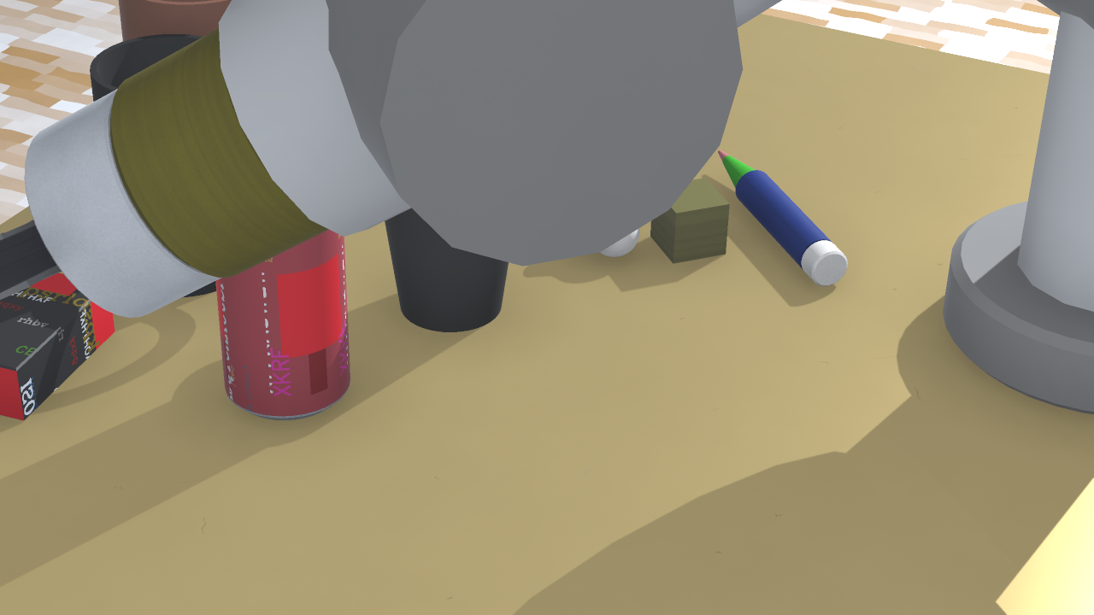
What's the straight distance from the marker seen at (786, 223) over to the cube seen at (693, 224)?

4.6 cm

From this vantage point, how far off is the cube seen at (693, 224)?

90.9 cm

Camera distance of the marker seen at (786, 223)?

91.8 cm

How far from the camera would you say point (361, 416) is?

80.6 cm

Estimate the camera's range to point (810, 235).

90.5 cm

